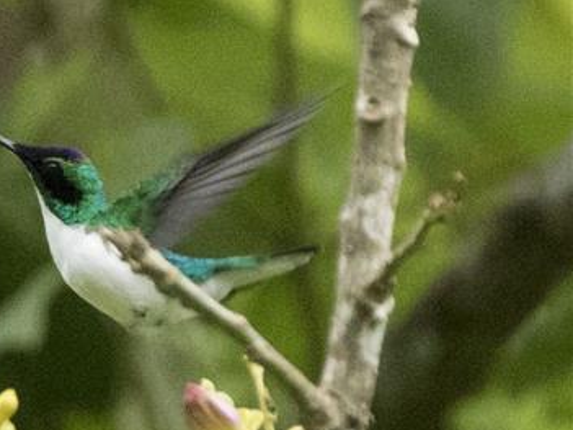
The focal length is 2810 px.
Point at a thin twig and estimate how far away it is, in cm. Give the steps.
Position in the image: (222, 321)
Edges: (102, 229), (335, 417)
Apparent size = √((335 − 102)² + (417 − 229)²) = 299 px
Physical size ≈ 7.3 cm
Depth = focal length × physical size / apparent size = 2810 × 7.3 / 299 = 68.6 cm
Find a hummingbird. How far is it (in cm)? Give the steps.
Position in the image: (151, 218)
Edges: (46, 228), (314, 247)
Apparent size = √((314 − 46)² + (247 − 228)²) = 269 px
Physical size ≈ 7.6 cm
Depth = focal length × physical size / apparent size = 2810 × 7.6 / 269 = 79.4 cm
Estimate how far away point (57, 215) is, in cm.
76.9
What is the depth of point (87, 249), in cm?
73.3
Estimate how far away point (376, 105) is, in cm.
74.5
